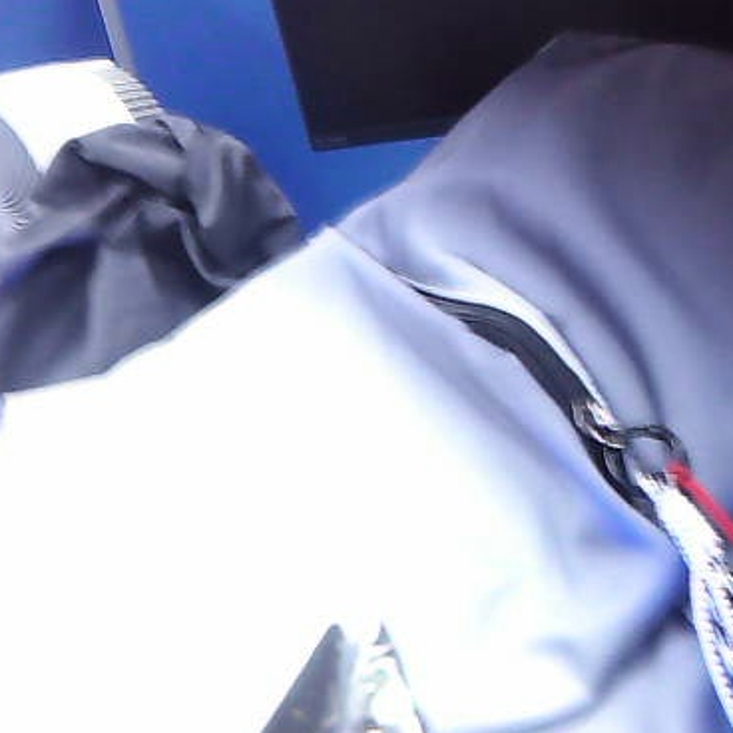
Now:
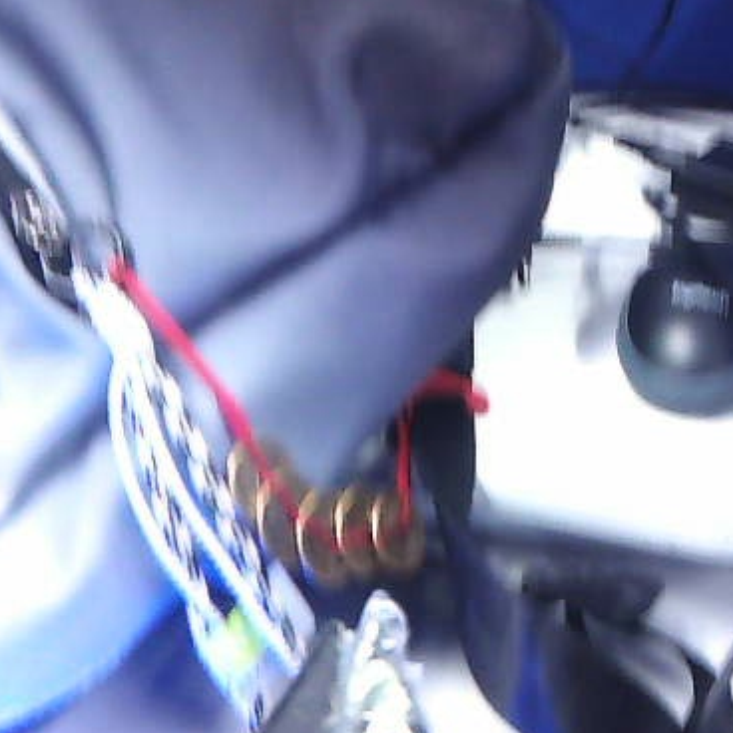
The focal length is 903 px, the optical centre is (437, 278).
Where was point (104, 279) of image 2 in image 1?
[669, 485]
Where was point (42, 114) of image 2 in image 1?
[580, 324]
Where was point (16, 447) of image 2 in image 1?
[598, 637]
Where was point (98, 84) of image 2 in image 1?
[627, 292]
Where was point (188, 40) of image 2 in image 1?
[702, 245]
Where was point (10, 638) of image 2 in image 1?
out of view
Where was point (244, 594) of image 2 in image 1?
out of view
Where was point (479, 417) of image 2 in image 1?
out of view
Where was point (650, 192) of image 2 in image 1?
out of view
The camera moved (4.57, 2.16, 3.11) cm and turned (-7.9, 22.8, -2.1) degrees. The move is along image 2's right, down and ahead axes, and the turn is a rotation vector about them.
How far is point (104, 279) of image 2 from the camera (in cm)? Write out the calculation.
Same point in image 1: (669, 485)
Lens distortion: small
Corrected for the turn = (669, 485) rotated by (7.9, -22.8, 2.1) degrees = (297, 354)
Disparity in x = 297 - 104 = 193 px
Pixels from centre = 297 - 437 = -140 px
Depth = (focal length * move right - pixels from centre * move ahead) / disparity = (903 * 4.57 - (-140) * 3.11) / 193 = (4126.71 - (-435.4)) / 193 = 4562.11 / 193 = 23.6 cm
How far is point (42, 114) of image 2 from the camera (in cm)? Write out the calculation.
Same point in image 1: (580, 324)
Lens distortion: small
Corrected for the turn = (580, 324) rotated by (7.9, -22.8, 2.1) degrees = (215, 196)
Disparity in x = 215 - 42 = 173 px
Pixels from centre = 215 - 437 = -222 px
Depth = (focal length * move right - pixels from centre * move ahead) / disparity = (903 * 4.57 - (-222) * 3.11) / 173 = (4126.71 - (-690.42)) / 173 = 4817.13 / 173 = 27.8 cm
